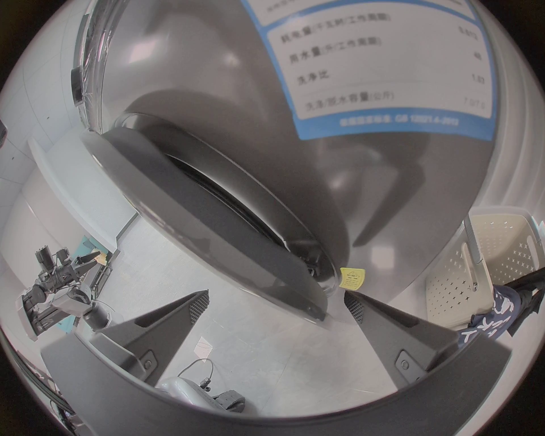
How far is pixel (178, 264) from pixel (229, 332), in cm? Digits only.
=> 72.0
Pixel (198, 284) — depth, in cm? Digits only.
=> 79.8
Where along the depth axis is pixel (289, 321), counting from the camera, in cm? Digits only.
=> 50.7
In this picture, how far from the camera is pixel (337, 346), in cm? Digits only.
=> 38.1
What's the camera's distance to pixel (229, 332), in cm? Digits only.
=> 54.6
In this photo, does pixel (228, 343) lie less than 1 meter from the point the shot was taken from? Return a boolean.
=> True
